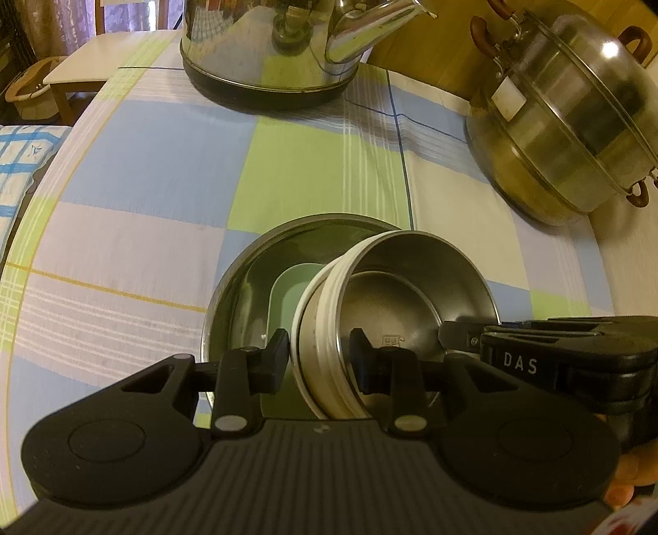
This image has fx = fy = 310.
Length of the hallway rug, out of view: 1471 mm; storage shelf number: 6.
**Question:** What depth does the camera see the large lidded steel steamer pot at <568, 124> at?
**Answer:** About 22.6 centimetres

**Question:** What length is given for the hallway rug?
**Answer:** 1471 mm

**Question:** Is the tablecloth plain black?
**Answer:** No, it has a pattern of pale blue, green and white checks and stripes.

**Question:** The spot at <281, 281> is how far from the shiny steel kettle at <288, 45>?
**Answer:** About 22.4 centimetres

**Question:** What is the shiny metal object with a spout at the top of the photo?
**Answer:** It is a shiny steel kettle.

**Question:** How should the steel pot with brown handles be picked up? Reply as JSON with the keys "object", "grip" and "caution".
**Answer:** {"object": "steel pot with brown handles", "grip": "hold the side handles and lift it evenly", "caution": "keep it level so the lid does not slide off"}

